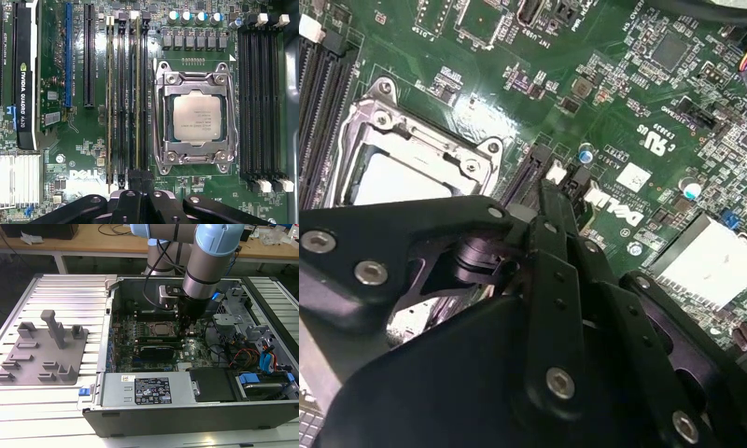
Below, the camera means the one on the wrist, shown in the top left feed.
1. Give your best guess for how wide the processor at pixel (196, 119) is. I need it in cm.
A gripper closing on the processor at pixel (196, 119) needs an opening of about 4.4 centimeters.
